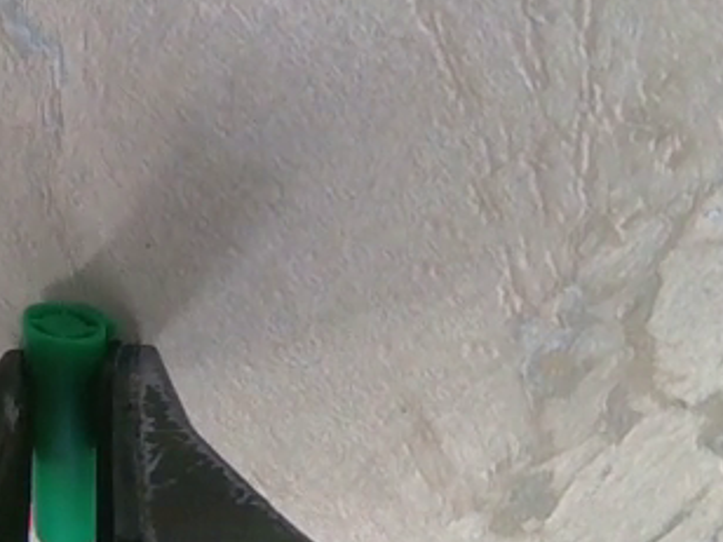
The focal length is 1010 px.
Checking: how far is pixel (59, 134) from my camera right now? Give it in centimetres. A rough figure will do. The camera is 13 cm from pixel (59, 134).
I'd like the distance from the camera to pixel (555, 348). Give it in centimetres. A rough figure will do. Depth: 17 cm.
Now find how far pixel (203, 463) is from pixel (186, 397). Give it in centimetres. A rough figure will do. My estimate is 6 cm.
I'm trying to tell which is farther from the camera, pixel (529, 503) or pixel (184, 160). Pixel (529, 503), it's more distant.
Using depth, how far is pixel (555, 348) from pixel (184, 160)? Give it in centimetres. A rough figure will do. It comes to 7 cm.
Depth to pixel (203, 463), please. Give it in centimetres. A rough figure will do. Close to 10 cm.
